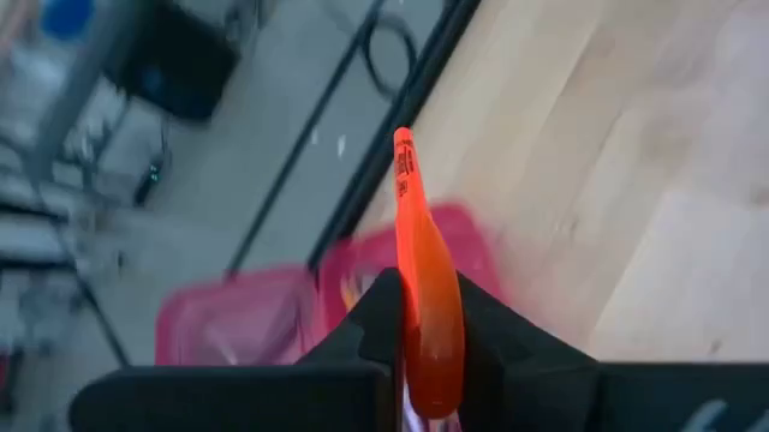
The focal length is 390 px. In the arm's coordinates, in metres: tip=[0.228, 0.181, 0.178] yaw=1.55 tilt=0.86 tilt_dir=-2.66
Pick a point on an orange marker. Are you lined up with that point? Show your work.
Orange marker: pixel (434, 347)
Where the gripper would land if lowered straight down: (538, 338)
Error right in the picture ~ 0.013 m (measured parallel to the ground, though from here the point appears left of the landing spot)
Error up in the picture ~ -0.019 m
Picture right, in the arm's axes = (cos(yaw), sin(yaw)) = (cos(1.55), sin(1.55)) = (0.021, 1.000)
Picture up, in the arm's axes = (-sin(yaw), cos(yaw)) = (-1.000, 0.021)
Move = error right * picture right + error up * picture up = 0.013 * (0.021, 1.000) + (-0.019) * (-1.000, 0.021) = (0.019, 0.013) m
New position = tip + move = (0.228, 0.181) + (0.019, 0.013) = (0.247, 0.194) m
Length of the move = sqrt(0.019**2 + 0.013**2) = 0.023 m
Lined up (within 0.02 m)? 0.023 >= 0.02, so no
